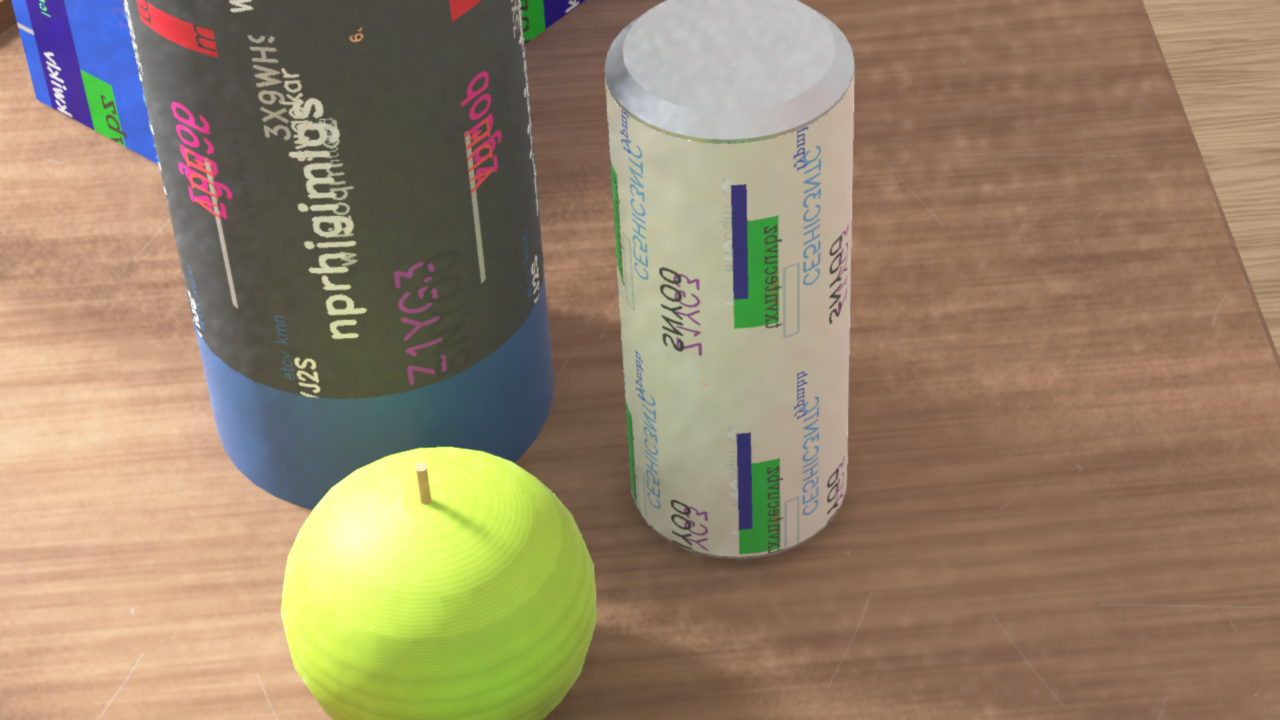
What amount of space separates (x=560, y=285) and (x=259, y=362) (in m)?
0.114

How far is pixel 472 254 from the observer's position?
1.918ft

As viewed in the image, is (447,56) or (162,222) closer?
(447,56)

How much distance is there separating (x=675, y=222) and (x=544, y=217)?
17.4cm

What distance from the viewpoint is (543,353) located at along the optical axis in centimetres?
63.6

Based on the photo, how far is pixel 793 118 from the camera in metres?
0.521

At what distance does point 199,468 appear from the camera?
640 mm

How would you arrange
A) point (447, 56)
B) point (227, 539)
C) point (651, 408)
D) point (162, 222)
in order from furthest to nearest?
1. point (162, 222)
2. point (227, 539)
3. point (651, 408)
4. point (447, 56)

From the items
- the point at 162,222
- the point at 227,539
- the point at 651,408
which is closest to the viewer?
the point at 651,408

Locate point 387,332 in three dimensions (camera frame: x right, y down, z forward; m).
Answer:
(-0.058, -0.006, 0.586)

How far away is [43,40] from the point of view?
2.412ft

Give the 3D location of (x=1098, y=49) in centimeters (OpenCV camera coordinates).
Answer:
(13.7, -9.3, 75.5)

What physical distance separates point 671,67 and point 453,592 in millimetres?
119

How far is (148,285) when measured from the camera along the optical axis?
2.276 ft

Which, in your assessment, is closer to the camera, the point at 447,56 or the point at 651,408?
the point at 447,56

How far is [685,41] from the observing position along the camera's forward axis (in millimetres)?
538

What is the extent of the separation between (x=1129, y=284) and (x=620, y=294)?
169 millimetres

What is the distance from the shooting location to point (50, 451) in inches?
25.48

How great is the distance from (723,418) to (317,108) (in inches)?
4.52

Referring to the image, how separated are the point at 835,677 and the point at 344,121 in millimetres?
169

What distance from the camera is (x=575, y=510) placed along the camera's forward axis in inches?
24.56

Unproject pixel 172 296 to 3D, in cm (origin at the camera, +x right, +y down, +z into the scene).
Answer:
(-12.7, -1.7, 69.0)

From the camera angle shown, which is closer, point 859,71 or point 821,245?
point 821,245
